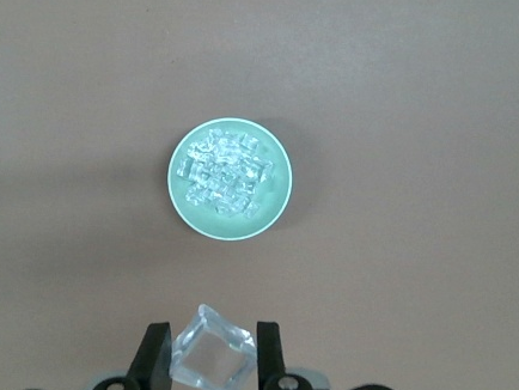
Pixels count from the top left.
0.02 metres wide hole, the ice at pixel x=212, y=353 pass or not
No.
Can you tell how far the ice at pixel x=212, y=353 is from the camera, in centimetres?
Approximately 17.5 centimetres.
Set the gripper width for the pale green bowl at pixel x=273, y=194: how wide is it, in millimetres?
Approximately 137 millimetres.
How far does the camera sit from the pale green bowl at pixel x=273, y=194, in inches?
Approximately 21.0 inches.
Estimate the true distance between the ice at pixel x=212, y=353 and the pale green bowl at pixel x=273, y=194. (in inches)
Approximately 14.4 inches.
